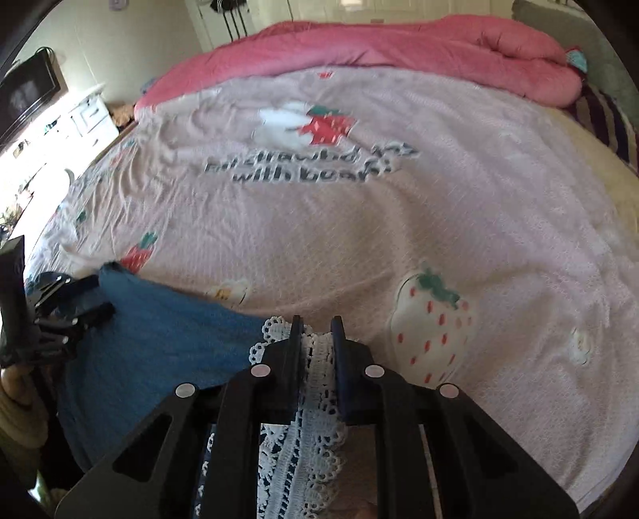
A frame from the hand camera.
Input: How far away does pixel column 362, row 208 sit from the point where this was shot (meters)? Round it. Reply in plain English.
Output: Pixel column 362, row 208 sits 0.19 metres from the camera.
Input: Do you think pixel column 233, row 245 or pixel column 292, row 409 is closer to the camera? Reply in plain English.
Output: The nearer to the camera, of pixel column 233, row 245 and pixel column 292, row 409, is pixel column 292, row 409.
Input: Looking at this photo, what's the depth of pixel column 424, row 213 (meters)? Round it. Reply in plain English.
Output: The camera's distance to pixel column 424, row 213 comes out to 0.17 metres.
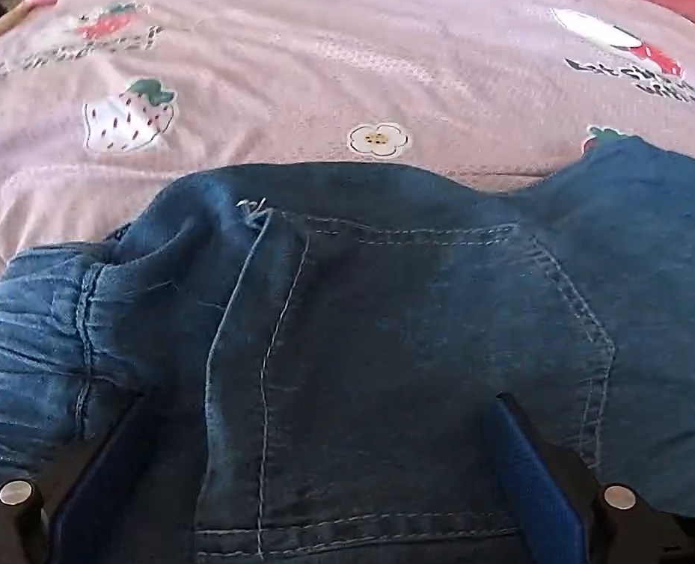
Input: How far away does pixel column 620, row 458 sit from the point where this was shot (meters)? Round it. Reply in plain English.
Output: Pixel column 620, row 458 sits 0.11 metres from the camera.
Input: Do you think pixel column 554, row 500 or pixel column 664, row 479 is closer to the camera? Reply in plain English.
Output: The nearer to the camera, of pixel column 554, row 500 and pixel column 664, row 479, is pixel column 554, row 500.
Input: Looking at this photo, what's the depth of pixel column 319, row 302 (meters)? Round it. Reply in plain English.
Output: The camera's distance to pixel column 319, row 302 comes out to 0.12 metres.
